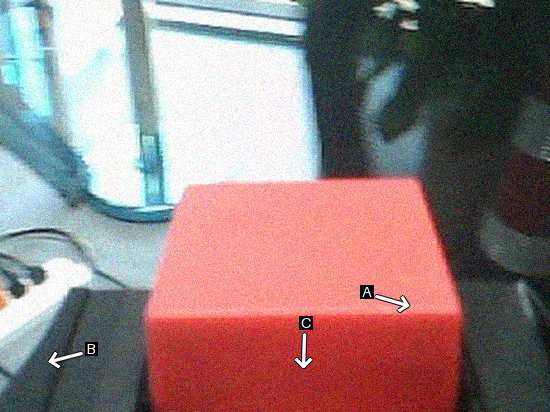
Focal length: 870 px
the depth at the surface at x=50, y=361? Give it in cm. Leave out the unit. 9.8
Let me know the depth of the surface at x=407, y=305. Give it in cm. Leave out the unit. 9.5
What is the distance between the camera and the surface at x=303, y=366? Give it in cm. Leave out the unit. 9.7
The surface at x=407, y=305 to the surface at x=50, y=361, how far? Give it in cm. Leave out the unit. 3.9
